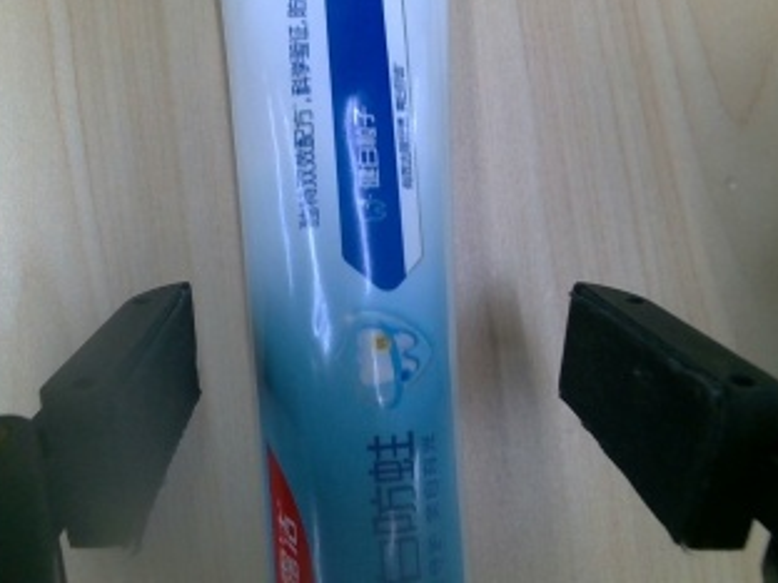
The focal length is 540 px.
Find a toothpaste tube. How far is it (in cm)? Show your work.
Position in the image: (337, 46)
Edge pixels: (247, 286), (444, 280)
Size in pixels = √((444 − 247)² + (286 − 280)²) = 197 px
Real size ≈ 3.6 cm
Depth = focal length × real size / size in pixels = 540 × 3.6 / 197 = 9.9 cm
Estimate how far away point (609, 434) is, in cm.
8.5
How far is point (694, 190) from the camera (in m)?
0.124
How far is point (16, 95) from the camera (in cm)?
12.3
